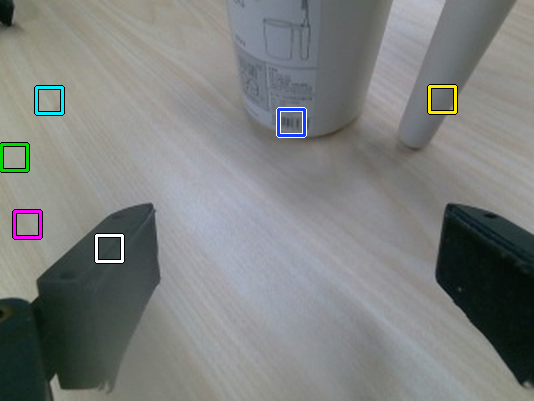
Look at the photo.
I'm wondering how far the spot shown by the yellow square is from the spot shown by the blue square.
68 mm

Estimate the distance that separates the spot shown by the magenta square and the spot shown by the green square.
48 mm

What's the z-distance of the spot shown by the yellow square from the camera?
154 mm

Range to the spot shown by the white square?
74 mm

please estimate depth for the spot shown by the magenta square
174 mm

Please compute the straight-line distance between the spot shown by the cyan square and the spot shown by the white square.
192 mm

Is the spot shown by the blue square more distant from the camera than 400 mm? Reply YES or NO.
NO

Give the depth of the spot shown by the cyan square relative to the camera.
220 mm

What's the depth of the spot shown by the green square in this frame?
197 mm

